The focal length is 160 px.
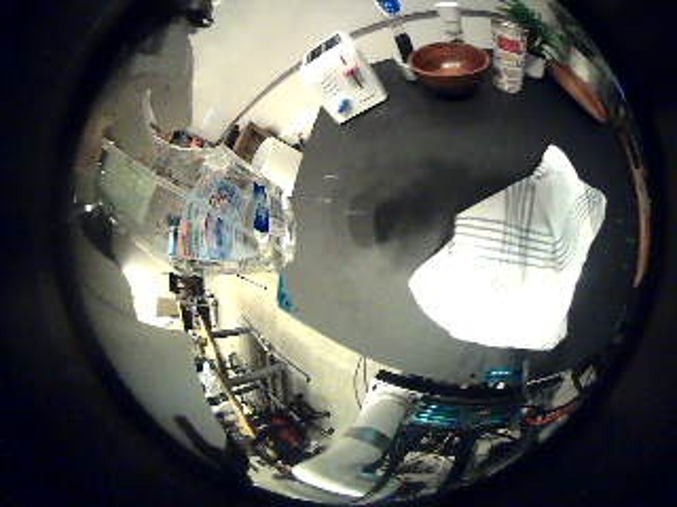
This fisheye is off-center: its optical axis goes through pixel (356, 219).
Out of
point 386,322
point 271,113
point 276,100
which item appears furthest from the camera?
point 271,113

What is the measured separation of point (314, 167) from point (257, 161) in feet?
2.342

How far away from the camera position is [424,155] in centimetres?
29.6

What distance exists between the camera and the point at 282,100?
0.746 meters

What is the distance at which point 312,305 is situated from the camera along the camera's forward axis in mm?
344

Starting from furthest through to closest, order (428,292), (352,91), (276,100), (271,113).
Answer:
1. (271,113)
2. (276,100)
3. (352,91)
4. (428,292)

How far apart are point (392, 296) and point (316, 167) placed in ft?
1.263

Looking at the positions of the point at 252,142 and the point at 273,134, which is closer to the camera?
the point at 252,142

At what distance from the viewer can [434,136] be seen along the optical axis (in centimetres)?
29.3

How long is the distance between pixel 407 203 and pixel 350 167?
0.172 m

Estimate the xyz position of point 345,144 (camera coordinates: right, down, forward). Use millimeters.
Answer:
(-37, -190, 410)

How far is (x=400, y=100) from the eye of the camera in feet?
1.172

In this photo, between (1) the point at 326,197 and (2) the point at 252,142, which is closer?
(1) the point at 326,197

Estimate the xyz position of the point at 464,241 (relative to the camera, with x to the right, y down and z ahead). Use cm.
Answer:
(11.8, 3.1, 15.8)

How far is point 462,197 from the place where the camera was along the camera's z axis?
245 millimetres

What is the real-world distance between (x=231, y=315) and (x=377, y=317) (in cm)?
327.6

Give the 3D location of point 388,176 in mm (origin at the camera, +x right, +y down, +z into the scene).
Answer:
(60, -80, 325)

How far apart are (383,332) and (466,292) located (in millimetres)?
176

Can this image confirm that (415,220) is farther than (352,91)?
No

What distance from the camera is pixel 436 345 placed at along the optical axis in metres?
0.204

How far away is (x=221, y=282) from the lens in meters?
2.401

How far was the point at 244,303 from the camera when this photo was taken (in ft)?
5.952

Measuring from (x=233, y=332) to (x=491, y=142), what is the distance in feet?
8.956
